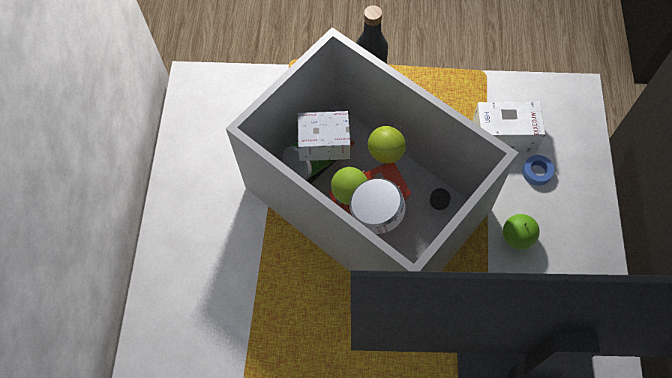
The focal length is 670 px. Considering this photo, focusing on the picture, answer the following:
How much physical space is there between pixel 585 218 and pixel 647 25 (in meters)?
1.081

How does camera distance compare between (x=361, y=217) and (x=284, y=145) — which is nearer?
(x=361, y=217)

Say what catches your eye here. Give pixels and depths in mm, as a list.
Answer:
- box (323, 136): 1123 mm
- cap (439, 199): 1216 mm

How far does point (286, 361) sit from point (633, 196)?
0.844m

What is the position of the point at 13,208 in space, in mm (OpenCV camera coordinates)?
(-403, 24, 834)

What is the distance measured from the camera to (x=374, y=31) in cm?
116.2

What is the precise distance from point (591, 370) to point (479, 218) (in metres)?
0.305

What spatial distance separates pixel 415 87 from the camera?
42.74 inches

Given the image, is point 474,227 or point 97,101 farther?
point 474,227

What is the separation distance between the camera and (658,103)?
133.9 centimetres

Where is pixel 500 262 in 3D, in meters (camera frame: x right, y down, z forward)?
(0.293, 0.131, 1.186)

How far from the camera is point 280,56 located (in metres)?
2.180

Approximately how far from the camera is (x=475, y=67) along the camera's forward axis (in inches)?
84.43

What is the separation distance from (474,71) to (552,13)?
1.034m

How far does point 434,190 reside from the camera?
4.013 ft

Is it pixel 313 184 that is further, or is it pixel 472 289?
pixel 313 184

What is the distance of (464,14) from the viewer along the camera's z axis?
2236 millimetres

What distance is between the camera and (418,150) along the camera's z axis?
48.28 inches
